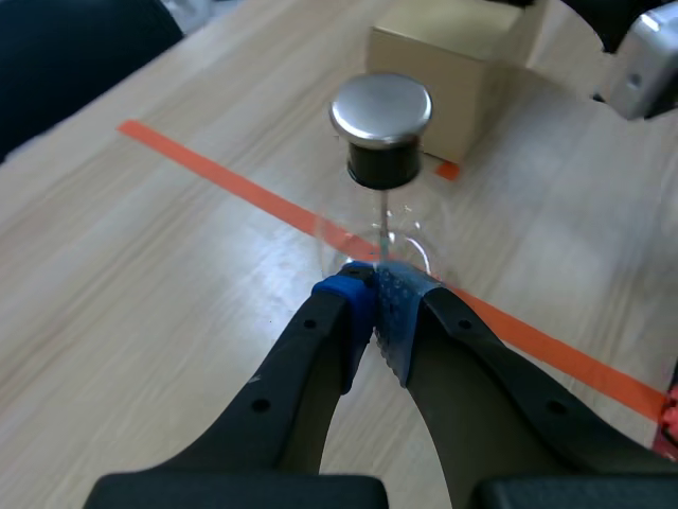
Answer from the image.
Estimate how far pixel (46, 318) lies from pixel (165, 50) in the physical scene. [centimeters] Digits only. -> 38.3
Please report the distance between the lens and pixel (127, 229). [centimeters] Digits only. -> 36.0
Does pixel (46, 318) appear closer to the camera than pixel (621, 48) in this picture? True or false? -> False.
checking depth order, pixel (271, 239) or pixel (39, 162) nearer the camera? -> pixel (271, 239)
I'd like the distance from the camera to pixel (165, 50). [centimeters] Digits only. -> 53.2
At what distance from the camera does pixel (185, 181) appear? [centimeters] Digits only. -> 38.6
